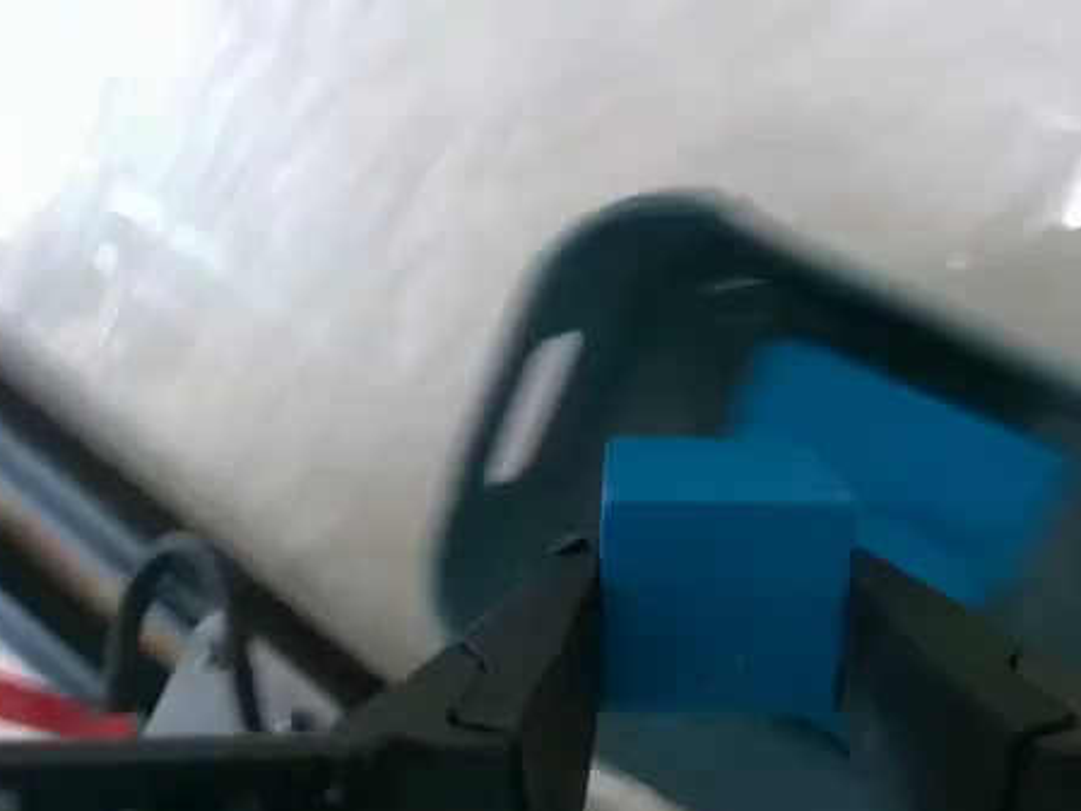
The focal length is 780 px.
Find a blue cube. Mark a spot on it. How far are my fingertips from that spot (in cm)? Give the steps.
Where the fingertips would meet: pixel (716, 577), depth ≈ 11.0 cm
Blue cube: pixel (723, 573), depth ≈ 8.9 cm
Ahead = object depth - fingertip depth = 8.9 - 11.0 = -2.1 cm
Right of the fingertips ≈ -0.1 cm
Down from the fingertips ≈ -0.4 cm
Total distance = √(ahead² + right² + down²) = √((-2.1)² + (-0.1)² + (-0.4)²) = 2.1 cm
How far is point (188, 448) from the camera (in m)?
0.23
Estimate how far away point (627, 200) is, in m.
0.18
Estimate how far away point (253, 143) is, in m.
0.20
